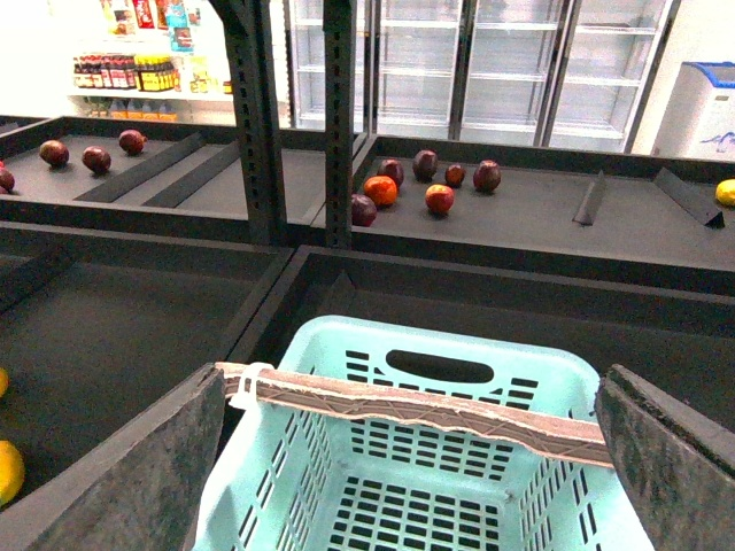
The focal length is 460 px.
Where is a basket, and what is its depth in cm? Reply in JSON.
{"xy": [443, 459], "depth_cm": 51.8}
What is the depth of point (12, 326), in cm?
78.0
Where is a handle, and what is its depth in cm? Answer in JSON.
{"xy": [424, 404], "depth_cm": 23.4}
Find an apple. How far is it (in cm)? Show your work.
Position in the image: (439, 198)
Edges: (439, 184), (439, 217)
Span in pixels = 217 − 184 = 33 px
True span ≈ 8.5 cm
Distance = focal length × true span / span in pixels = 460 × 8.5 / 33 = 118.5 cm
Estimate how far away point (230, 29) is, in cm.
69.5
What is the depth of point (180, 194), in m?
1.257
